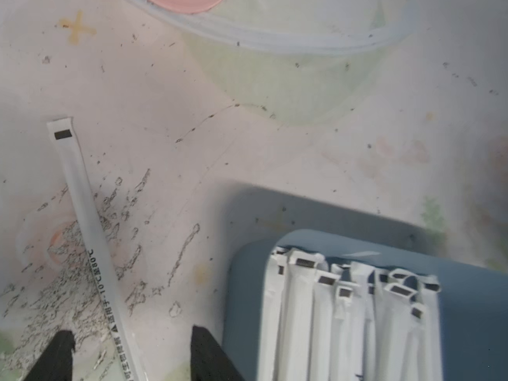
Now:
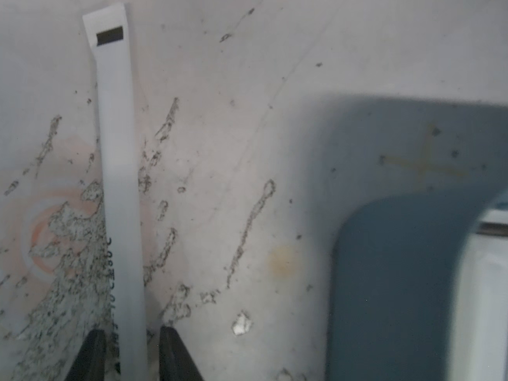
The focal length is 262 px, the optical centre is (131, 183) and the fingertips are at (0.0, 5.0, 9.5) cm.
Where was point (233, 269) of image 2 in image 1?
[173, 275]
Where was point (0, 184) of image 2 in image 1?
[35, 203]
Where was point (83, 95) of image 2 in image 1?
[95, 159]
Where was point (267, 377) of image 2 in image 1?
[187, 346]
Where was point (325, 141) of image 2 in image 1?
[228, 206]
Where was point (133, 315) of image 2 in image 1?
[114, 296]
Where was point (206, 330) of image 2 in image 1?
[153, 312]
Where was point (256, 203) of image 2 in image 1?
[189, 236]
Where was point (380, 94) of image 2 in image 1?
[257, 184]
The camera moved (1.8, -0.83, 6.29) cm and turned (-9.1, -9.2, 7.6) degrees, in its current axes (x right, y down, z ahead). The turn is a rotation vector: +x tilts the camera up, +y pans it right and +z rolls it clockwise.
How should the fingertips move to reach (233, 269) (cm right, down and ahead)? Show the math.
Same point in image 1: (173, 275)
Lens distortion: small, but non-square pixels can throw off triangulation
Depth ≈ 9.7 cm
Right of the camera ≈ 3.8 cm
Down from the camera ≈ 3.0 cm
Offset = (right, down, depth) - fingertips = (3.8, 3.0, 9.7) - (0.0, 5.0, 9.5) = (3.8, -2.0, 0.2) cm
Is that point where the fingertips would close? maybe
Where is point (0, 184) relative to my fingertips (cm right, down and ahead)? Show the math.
Same point in image 1: (35, 203)
Lens distortion: small
Corrected for the turn = (35, 203) rotated by (9.1, 9.2, -7.6) degrees = (81, 171)
Shift in x = 81 - 0 = 81 px
Pixels from centre = 81 - 131 = -50 px
Depth = (focal length · move right - pixels from centre · move ahead) / shift = (262 · 1.8 - (-50) · 6.29) / 81 = (471.6 - (-314.5)) / 81 = 786.1 / 81 = 9.7 cm
Right of the camera = (x - centre x) · depth / focal length = (0 - 131) · 9.7 / 262 = -4.8 cm
Down from the camera = (y - centre y) · depth / focal length = (184 - 183) · 9.7 / 262 = 0.0 cm
Offset = (right, down, depth) - fingertips = (-4.8, 0.0, 9.7) - (0.0, 5.0, 9.5) = (-4.8, -5.0, 0.2) cm
Is that point where the fingertips would close? no
